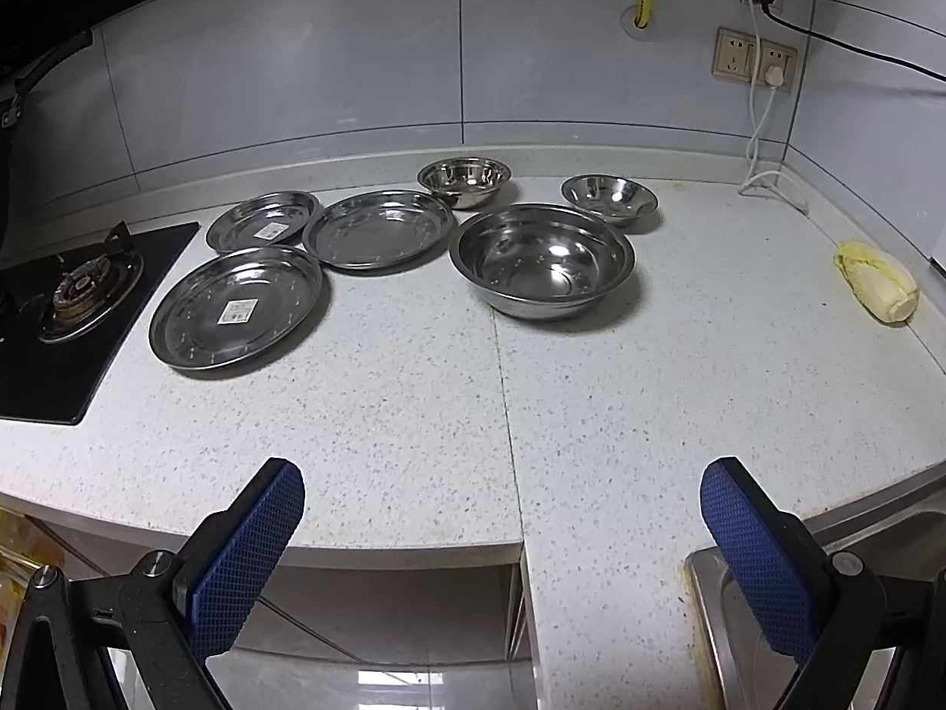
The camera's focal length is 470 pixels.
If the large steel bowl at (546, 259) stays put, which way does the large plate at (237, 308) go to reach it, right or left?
Right.

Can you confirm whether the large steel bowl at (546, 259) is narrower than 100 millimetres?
No.

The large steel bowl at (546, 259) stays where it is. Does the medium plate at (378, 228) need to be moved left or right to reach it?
Right.

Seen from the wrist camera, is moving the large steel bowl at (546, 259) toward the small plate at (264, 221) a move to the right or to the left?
Left.

